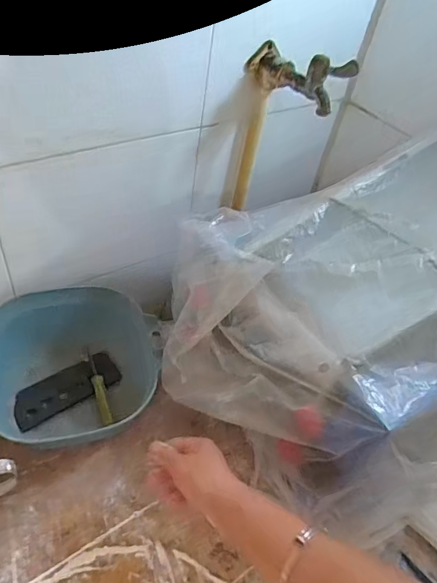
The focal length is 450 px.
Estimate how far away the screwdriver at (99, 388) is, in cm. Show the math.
Edge pixels: (87, 349), (106, 426)
True span across the view ≈ 12.4 cm
Apparent span = √((106 - 87)² + (426 - 349)²) = 79 px
Depth = focal length · true span / apparent span = 450 · 12.4 / 79 = 70.6 cm
